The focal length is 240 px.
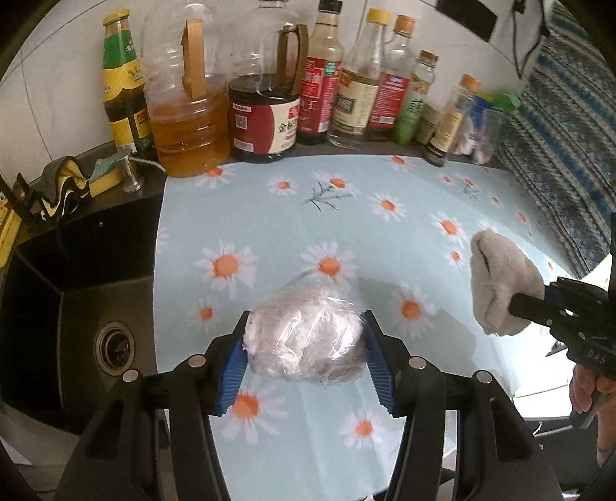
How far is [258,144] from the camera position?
0.293 m

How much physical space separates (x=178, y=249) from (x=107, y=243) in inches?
8.15

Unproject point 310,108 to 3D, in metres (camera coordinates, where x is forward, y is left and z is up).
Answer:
(0.305, -0.002, 0.222)

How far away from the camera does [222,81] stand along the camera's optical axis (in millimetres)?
228

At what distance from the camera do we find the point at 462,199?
354 millimetres

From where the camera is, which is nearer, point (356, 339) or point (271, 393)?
point (356, 339)

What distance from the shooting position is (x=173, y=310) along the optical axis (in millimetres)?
197

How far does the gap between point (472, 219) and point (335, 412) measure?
1.173ft

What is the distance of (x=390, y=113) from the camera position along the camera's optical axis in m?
0.347

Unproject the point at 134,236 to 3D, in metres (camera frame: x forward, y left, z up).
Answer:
(0.306, 0.281, 0.035)

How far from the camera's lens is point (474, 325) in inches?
8.98

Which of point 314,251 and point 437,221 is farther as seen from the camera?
point 437,221

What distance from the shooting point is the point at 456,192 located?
14.22 inches

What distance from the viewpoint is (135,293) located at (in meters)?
0.377

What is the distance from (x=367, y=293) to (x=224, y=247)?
15.7cm

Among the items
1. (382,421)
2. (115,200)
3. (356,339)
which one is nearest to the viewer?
(356,339)

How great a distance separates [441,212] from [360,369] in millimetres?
311
